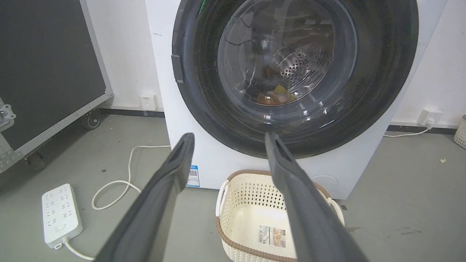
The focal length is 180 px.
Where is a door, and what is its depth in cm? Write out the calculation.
Pixel: (378, 73)
Opposite edges: (175, 79), (406, 79)
Size in the image = 406 − 175 = 231 px
Real size ≈ 48.4 cm
Depth = focal length × real size / size in the image = 180 × 48.4 / 231 = 37.7 cm
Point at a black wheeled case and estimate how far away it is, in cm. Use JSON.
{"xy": [43, 65], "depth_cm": 68.3}
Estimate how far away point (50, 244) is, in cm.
48.5
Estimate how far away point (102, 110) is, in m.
1.189
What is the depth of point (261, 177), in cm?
56.7
